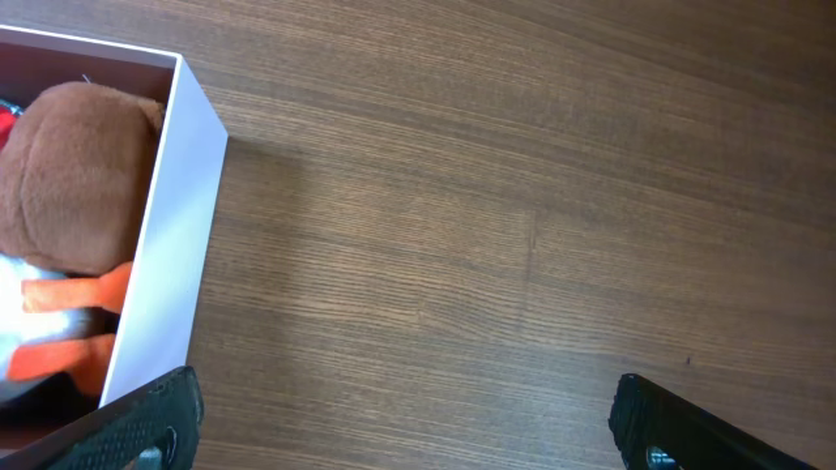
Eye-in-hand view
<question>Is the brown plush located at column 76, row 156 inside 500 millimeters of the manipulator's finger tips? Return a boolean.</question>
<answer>True</answer>
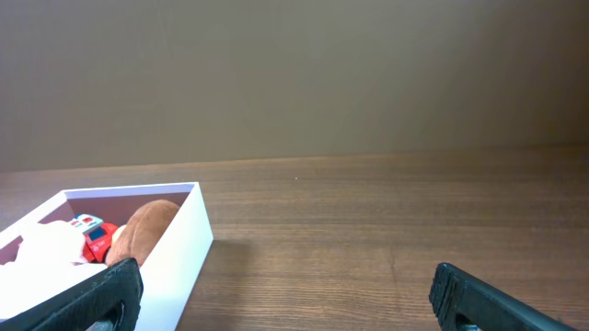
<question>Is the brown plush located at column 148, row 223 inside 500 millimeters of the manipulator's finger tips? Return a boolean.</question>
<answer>True</answer>
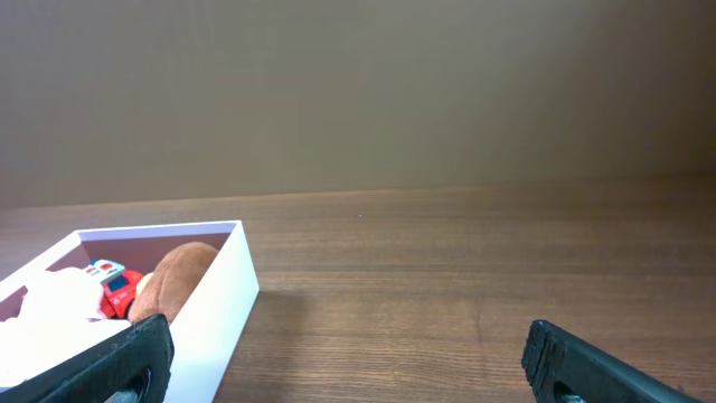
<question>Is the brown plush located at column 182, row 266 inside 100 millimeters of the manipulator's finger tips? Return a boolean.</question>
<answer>False</answer>
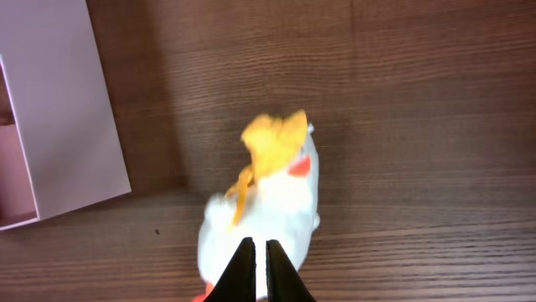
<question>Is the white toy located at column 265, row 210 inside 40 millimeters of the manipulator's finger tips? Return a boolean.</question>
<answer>False</answer>
